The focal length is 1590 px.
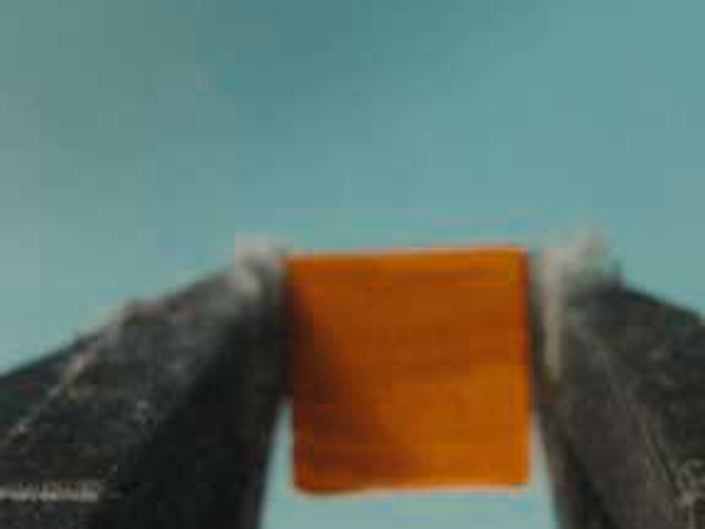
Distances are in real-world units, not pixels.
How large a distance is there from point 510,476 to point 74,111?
0.495ft

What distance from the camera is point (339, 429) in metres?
0.158

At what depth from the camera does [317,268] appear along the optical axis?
15.6cm

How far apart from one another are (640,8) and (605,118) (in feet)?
0.067

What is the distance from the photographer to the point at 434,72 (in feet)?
0.921

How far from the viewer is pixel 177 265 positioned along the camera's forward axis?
0.925ft

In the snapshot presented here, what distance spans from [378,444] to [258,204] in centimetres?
12.9

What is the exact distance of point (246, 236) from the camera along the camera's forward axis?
28.1cm

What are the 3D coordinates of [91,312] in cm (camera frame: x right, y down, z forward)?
(-4.6, 0.8, 28.2)

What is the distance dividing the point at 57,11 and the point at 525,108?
85 millimetres

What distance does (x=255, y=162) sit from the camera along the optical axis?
11.10 inches

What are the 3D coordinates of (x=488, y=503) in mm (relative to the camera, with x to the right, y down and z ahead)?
(24, 42, 277)

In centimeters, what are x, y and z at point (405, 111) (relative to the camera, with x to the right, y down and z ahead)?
(0.9, -2.7, 28.1)

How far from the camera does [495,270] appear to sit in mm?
155

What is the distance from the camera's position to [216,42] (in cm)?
28.3

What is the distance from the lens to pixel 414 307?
0.511ft
